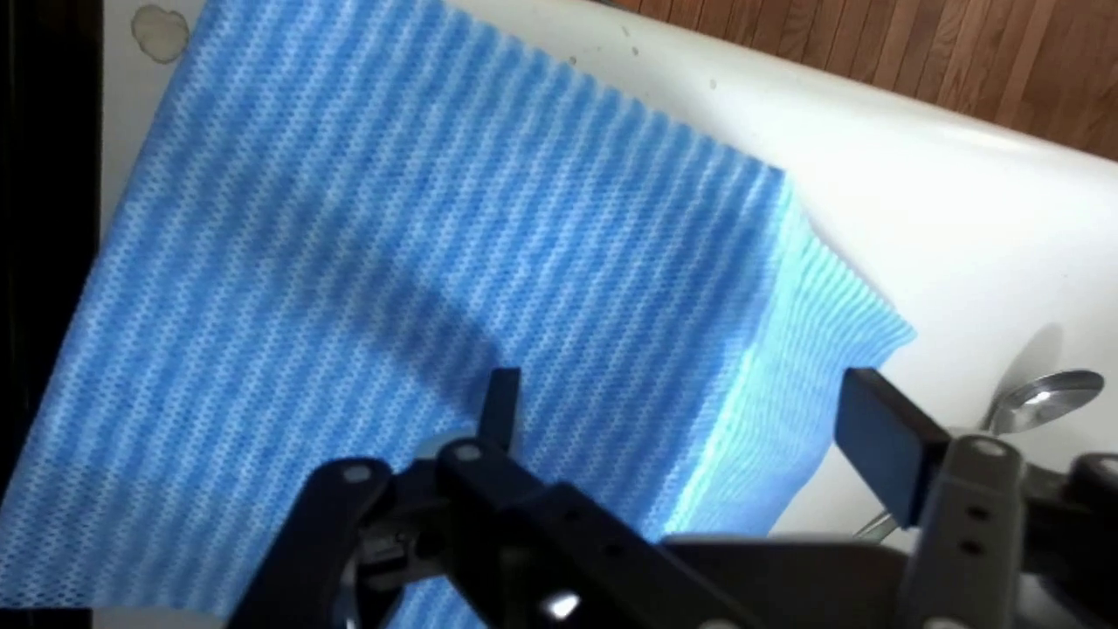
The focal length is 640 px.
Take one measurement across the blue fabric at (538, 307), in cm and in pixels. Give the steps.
Real size ≈ 23.6 cm
Opposite edges: (79, 307), (887, 307)
Size in the image = 887 - 79 = 808 px
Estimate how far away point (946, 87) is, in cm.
128.7
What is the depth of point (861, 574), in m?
0.09
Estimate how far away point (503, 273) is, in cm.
15.3
